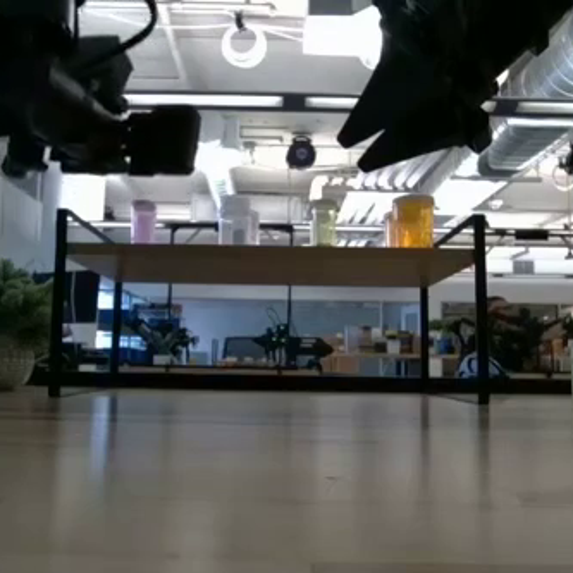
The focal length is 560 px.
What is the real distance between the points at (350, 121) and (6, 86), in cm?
24.2
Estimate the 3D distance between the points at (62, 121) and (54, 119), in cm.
0.8
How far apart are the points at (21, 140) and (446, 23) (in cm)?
39.7
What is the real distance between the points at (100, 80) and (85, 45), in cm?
4.8
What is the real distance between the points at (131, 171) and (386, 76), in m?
0.264
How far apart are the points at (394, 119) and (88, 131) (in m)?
0.251
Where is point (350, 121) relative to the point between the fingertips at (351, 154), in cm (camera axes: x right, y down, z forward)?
-0.5, -1.5, -2.6
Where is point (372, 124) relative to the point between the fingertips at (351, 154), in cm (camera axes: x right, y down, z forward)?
0.8, -1.0, -3.6
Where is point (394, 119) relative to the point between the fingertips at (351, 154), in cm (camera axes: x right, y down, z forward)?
2.3, -1.2, -4.0
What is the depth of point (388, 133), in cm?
42.6
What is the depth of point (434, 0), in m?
0.302
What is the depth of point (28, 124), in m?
0.396
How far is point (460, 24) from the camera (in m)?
0.308
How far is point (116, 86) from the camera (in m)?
0.494
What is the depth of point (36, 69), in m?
0.400
